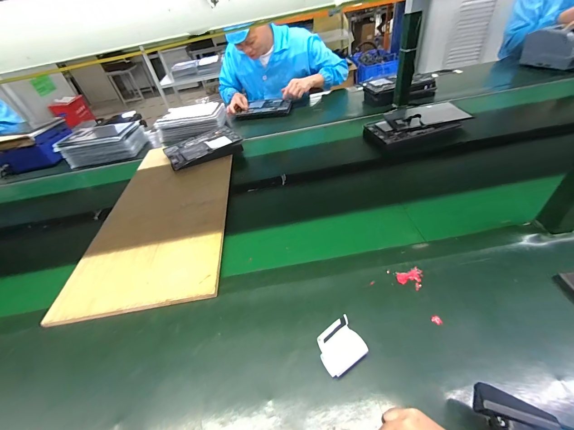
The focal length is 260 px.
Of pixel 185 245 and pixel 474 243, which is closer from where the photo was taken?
pixel 474 243

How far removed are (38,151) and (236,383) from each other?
1.233 m

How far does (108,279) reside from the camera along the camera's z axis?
557mm

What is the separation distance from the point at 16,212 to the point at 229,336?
44.27 inches

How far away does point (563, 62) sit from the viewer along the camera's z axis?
1041mm

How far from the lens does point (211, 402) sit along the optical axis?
39.4 cm

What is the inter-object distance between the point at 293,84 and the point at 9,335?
47.25 inches

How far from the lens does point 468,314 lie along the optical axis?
0.420 m

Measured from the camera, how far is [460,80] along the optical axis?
1.320 metres

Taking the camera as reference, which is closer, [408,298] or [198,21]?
[198,21]

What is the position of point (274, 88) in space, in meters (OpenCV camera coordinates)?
(-0.066, -0.640, 1.309)

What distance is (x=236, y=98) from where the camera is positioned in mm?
1210

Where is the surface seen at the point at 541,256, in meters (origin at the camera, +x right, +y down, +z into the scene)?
(0.467, 0.077, 0.473)

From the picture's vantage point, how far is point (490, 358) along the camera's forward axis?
0.381 m

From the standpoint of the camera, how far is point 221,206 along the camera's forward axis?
0.695m

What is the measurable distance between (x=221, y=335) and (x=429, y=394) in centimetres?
33.6

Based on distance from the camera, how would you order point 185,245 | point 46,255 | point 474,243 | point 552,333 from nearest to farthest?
point 552,333
point 474,243
point 185,245
point 46,255

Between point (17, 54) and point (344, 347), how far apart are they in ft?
1.717

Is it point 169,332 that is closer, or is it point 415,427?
point 415,427

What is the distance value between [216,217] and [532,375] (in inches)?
25.28

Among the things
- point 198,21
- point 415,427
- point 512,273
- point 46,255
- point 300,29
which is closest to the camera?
point 198,21

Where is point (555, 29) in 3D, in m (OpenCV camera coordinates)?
(1.107, -0.767, 1.063)

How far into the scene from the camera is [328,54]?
4.001 feet
